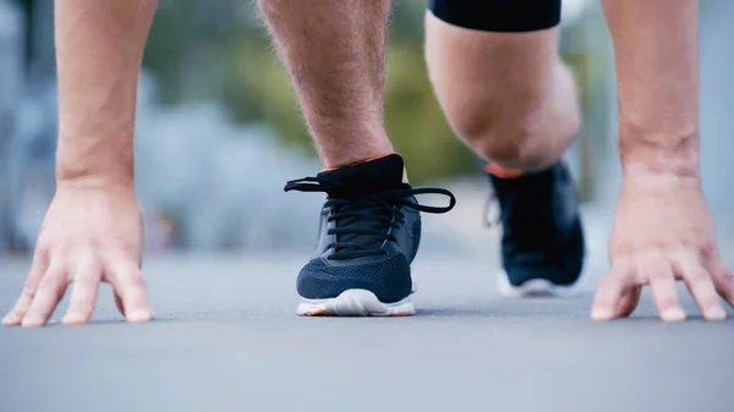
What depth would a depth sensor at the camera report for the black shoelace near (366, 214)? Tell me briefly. Around 4.6 feet.
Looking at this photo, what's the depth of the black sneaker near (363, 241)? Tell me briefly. Close to 4.6 feet.
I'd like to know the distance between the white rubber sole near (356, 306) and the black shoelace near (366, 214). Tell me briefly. Estimated: 0.3 feet.
